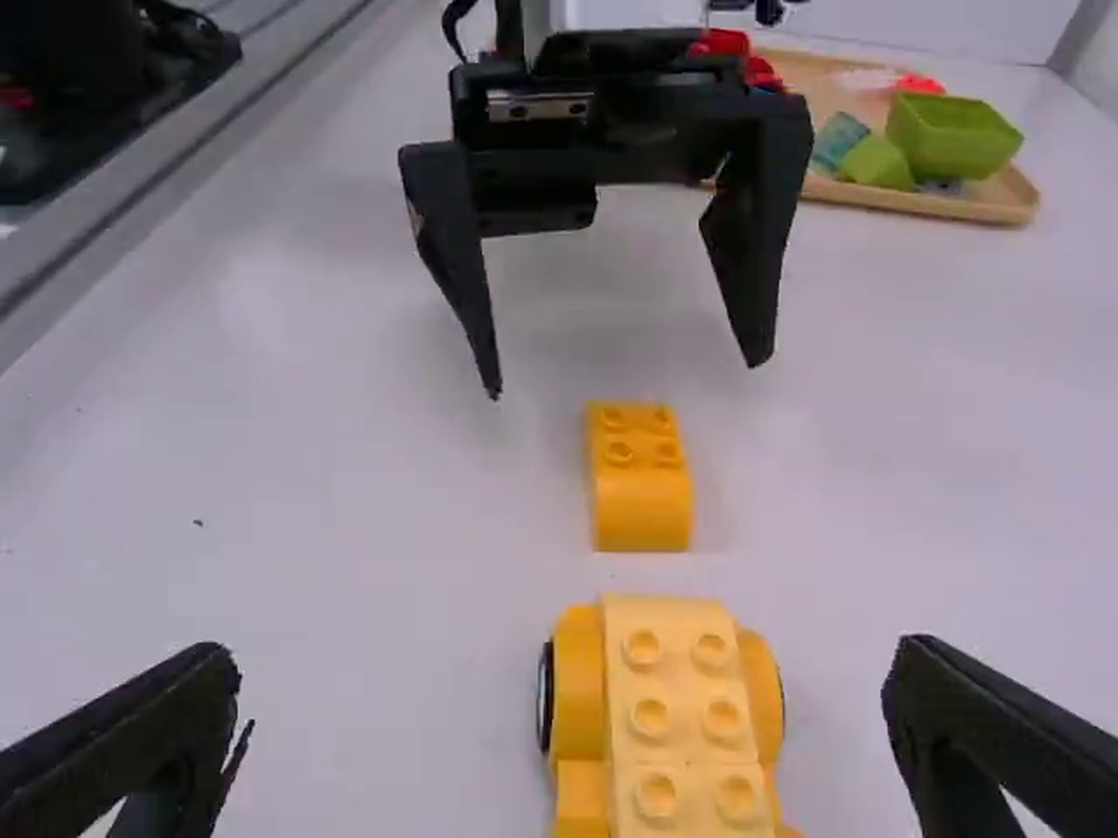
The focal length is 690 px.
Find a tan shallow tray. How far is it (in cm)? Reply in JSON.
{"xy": [1003, 199], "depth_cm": 44.9}
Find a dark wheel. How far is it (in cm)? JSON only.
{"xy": [545, 680], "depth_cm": 17.2}
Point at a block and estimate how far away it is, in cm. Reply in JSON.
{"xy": [641, 496], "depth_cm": 22.1}
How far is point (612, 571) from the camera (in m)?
0.222
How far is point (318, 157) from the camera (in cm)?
40.7
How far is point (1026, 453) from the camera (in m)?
0.282
